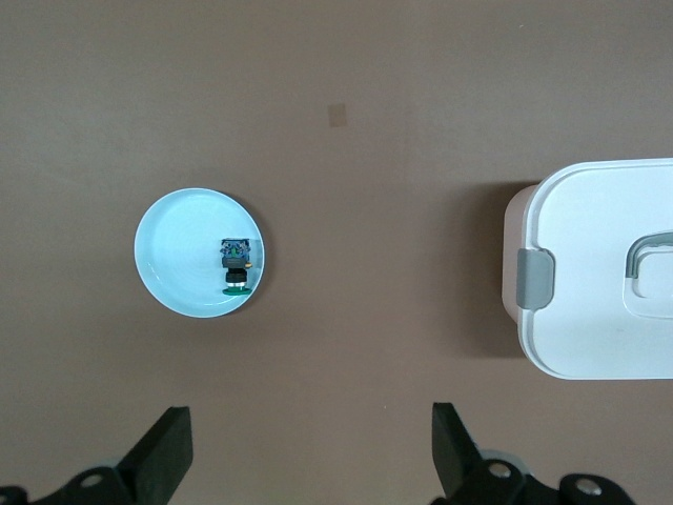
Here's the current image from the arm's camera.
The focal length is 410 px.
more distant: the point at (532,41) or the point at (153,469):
the point at (532,41)
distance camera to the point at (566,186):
16.1 in
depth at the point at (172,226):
22.9 in
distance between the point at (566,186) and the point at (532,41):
9.6 in
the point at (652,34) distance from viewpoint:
20.6 in
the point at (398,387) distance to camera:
24.3 in
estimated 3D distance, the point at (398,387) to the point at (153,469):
21.1 in
